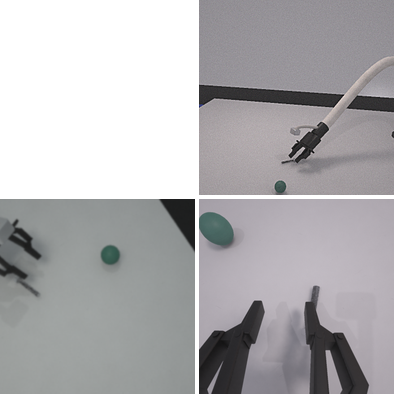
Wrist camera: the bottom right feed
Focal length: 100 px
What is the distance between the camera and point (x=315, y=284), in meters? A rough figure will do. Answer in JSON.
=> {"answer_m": 0.15}
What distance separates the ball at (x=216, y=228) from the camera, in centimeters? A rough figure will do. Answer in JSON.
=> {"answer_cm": 14}
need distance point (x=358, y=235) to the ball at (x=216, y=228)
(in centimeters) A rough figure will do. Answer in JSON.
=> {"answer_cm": 22}
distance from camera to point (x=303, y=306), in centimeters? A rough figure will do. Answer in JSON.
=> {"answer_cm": 14}
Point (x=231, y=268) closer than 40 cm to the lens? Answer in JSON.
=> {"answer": true}
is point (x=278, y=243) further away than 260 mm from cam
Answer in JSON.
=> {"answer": false}
